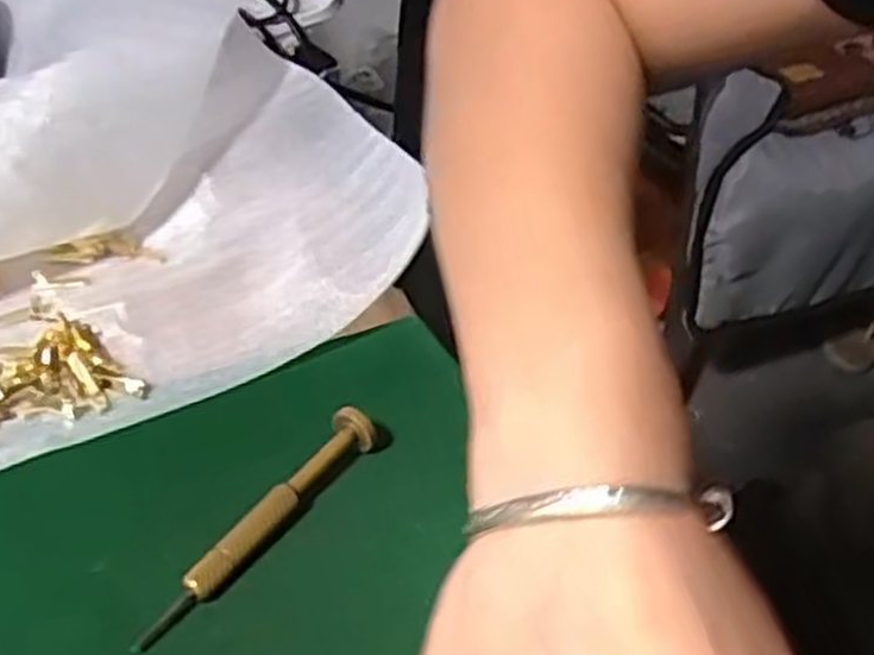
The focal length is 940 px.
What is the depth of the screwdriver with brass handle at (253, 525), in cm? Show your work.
Opposite edges: (135, 652), (370, 417)
Actual size ≈ 9.8 cm
Size in the image = √((370 − 135)² + (652 − 417)²) = 332 px
Distance = focal length × actual size / size in the image = 940 × 9.8 / 332 = 27.7 cm
